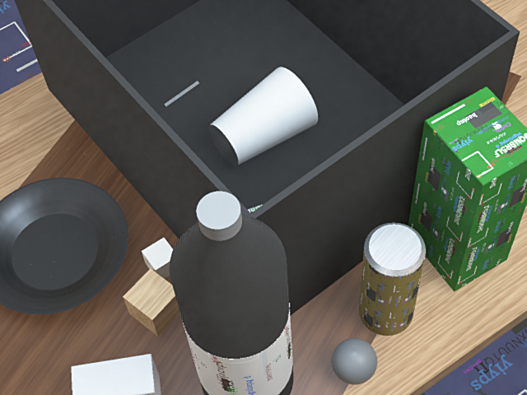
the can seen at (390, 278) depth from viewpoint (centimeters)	82.5
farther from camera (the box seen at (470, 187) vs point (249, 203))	point (249, 203)
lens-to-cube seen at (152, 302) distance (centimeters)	92.0
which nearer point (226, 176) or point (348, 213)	point (348, 213)
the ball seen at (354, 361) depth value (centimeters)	87.6
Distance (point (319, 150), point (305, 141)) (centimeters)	1.9
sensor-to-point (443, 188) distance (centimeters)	85.6
